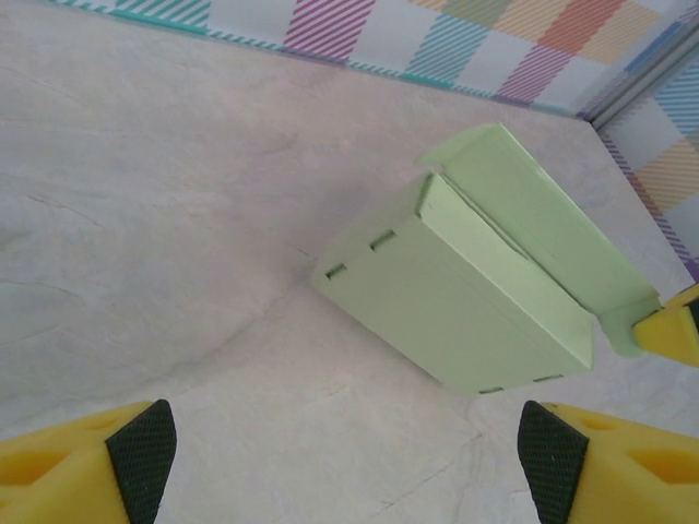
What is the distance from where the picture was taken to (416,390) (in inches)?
13.07

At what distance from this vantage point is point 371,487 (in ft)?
0.923

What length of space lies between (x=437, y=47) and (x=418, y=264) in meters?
0.440

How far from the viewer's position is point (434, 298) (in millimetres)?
253

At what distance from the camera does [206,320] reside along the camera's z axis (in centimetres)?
29.3

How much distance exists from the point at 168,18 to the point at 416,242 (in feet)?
1.278

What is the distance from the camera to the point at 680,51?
0.660m

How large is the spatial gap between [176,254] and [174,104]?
0.509 feet

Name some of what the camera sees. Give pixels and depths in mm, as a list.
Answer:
- box (471, 305): 246 mm

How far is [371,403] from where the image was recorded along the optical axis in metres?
0.311

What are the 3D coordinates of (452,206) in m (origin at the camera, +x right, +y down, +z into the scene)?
(0.059, -0.031, 0.232)

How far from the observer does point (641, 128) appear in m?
0.735

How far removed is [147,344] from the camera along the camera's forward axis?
0.270 meters

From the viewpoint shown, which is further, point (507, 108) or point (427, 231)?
point (507, 108)

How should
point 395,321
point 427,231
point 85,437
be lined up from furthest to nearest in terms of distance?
point 395,321 > point 427,231 > point 85,437

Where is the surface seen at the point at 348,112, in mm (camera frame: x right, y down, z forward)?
(6, -167, 475)

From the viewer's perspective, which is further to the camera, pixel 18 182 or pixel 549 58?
pixel 549 58

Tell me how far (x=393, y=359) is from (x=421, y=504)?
0.333 feet
